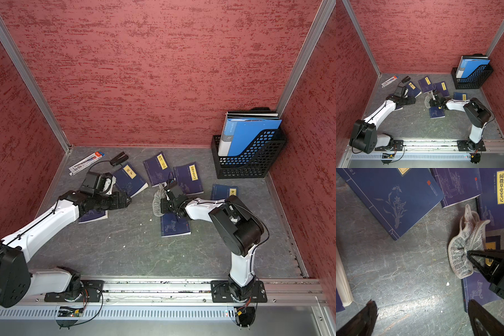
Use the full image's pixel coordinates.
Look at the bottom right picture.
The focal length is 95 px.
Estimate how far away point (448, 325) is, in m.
0.240
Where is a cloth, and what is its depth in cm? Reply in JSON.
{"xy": [461, 255], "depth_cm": 24.1}
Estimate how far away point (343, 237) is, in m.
0.160
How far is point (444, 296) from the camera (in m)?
0.237
